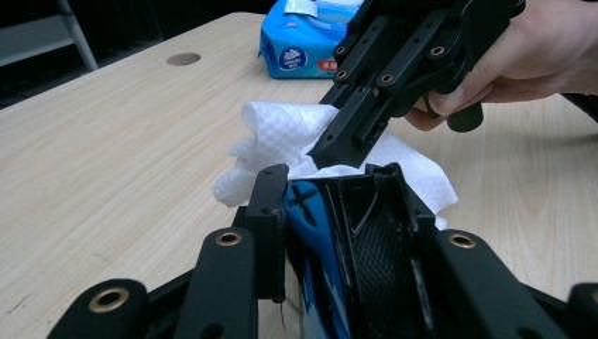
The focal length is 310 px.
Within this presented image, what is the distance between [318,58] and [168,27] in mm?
1294

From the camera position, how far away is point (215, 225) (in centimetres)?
22.3

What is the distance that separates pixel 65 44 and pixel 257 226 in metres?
2.311

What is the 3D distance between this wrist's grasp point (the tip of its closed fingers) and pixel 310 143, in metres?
0.020

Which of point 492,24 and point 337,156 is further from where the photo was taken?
point 492,24

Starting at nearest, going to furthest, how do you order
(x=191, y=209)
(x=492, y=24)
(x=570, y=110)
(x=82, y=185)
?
(x=492, y=24)
(x=191, y=209)
(x=82, y=185)
(x=570, y=110)

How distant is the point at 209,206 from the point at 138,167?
0.088 metres

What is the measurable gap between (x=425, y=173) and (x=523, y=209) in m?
0.131

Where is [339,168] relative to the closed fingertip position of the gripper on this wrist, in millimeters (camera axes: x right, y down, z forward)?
(5, -7, 3)

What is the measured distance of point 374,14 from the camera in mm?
168

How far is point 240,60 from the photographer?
0.451 m

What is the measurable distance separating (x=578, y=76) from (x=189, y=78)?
1.283ft

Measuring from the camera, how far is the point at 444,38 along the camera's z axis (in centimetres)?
13.4

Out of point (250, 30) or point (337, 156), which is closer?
point (337, 156)

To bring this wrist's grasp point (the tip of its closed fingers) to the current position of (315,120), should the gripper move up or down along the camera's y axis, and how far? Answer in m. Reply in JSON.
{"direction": "up", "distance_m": 0.027}

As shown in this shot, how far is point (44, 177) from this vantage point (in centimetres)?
26.4

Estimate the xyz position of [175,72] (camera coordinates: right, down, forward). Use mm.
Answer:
(-168, -133, 419)

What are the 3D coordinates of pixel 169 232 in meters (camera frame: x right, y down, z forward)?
(-0.092, 0.046, 0.219)

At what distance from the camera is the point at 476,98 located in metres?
0.188

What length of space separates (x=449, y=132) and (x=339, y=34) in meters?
0.175

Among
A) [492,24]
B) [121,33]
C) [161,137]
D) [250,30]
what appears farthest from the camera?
[121,33]

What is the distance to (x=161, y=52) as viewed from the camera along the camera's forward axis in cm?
47.7

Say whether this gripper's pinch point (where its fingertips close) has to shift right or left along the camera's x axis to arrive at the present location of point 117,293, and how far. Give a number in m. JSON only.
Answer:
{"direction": "left", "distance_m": 0.044}

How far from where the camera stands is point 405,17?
0.157 meters

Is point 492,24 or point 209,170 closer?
point 492,24

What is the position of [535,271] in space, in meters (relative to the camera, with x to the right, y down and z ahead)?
(0.151, 0.066, 0.193)

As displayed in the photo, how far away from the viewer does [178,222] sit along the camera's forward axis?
0.740 ft
